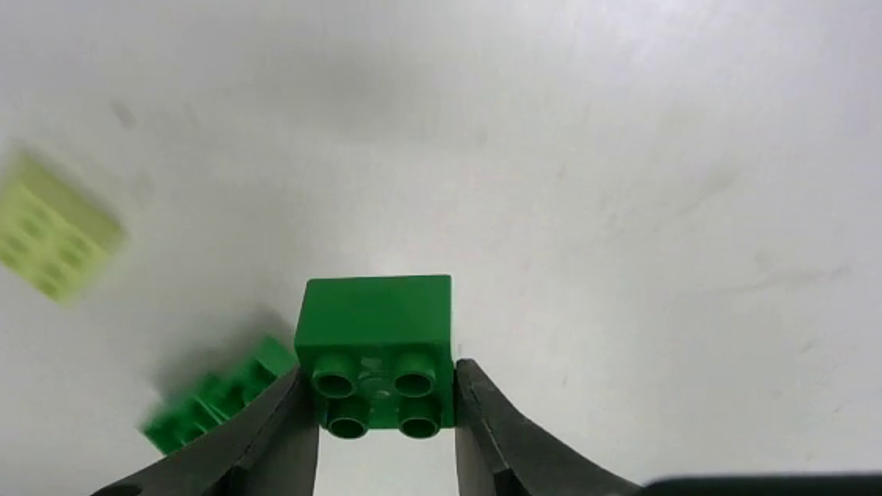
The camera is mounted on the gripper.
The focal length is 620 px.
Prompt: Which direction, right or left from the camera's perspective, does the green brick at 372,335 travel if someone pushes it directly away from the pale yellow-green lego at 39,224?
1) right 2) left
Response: 1) right

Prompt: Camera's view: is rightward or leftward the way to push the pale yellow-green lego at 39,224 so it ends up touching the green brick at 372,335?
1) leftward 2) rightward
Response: 2) rightward

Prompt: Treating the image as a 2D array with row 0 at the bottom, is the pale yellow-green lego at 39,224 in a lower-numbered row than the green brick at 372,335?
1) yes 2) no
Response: 2) no

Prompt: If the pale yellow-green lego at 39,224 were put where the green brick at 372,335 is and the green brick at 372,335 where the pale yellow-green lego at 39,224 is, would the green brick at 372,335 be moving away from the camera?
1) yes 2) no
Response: 1) yes

